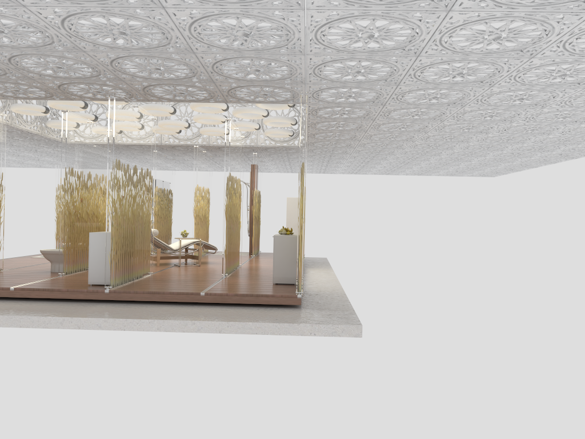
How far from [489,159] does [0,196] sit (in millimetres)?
12087

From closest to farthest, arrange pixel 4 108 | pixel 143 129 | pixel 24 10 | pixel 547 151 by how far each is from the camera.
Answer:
1. pixel 24 10
2. pixel 143 129
3. pixel 4 108
4. pixel 547 151

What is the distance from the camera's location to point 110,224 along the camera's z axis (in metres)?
6.72

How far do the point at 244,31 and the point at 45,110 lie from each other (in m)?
6.86

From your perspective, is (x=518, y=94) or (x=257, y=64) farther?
(x=518, y=94)

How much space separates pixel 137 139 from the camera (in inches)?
296

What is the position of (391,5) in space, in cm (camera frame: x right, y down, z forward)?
(83, -180, 426)

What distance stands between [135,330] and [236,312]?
3.83 ft

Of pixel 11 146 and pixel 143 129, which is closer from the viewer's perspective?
pixel 143 129

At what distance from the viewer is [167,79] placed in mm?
6721

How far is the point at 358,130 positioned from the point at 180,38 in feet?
18.6

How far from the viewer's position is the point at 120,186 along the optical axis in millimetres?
6847

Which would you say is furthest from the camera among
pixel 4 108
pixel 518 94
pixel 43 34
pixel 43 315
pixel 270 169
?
pixel 270 169

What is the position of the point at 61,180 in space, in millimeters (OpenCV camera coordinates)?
(-3619, -613, 7934)

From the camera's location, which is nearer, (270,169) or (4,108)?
(4,108)

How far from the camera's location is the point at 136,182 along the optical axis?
751 cm

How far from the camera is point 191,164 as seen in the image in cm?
1763

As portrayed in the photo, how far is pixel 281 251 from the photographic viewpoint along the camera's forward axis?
7.50 meters

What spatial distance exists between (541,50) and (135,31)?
13.6 feet

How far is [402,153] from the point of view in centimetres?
1356

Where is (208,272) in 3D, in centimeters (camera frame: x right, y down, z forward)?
(-149, 93, 895)

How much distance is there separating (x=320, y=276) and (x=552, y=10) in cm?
668

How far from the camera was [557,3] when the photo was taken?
4150 mm
